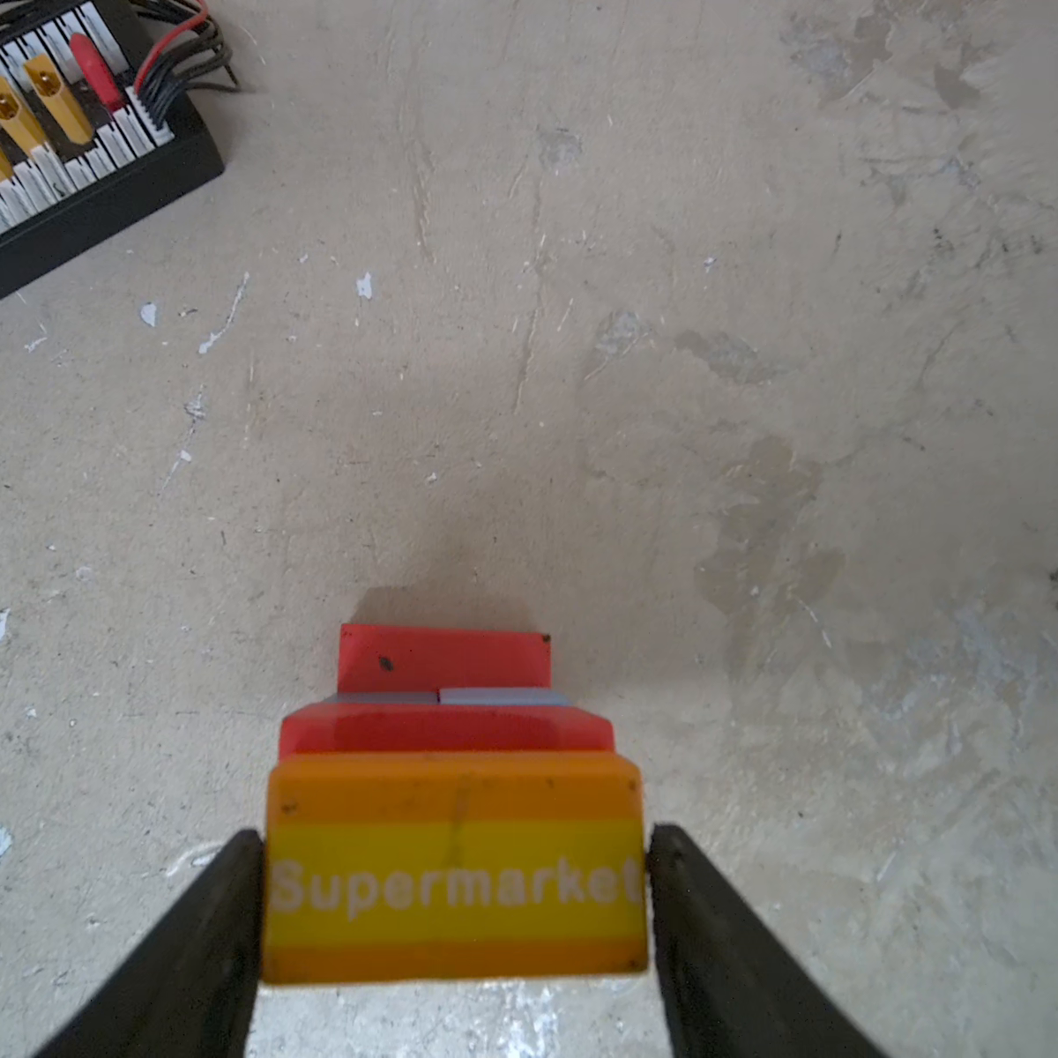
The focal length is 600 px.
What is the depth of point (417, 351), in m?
0.199
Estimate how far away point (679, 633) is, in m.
0.186
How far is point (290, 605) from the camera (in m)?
0.183
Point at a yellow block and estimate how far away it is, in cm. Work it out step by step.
Location: (448, 865)
Endpoints: (267, 869), (642, 861)
Size in pixels = √((642 − 267)² + (869 − 861)²) = 375 px
True size ≈ 5.3 cm
Depth = focal length × true size ÷ size in pixels = 600 × 5.3 ÷ 375 = 8.5 cm
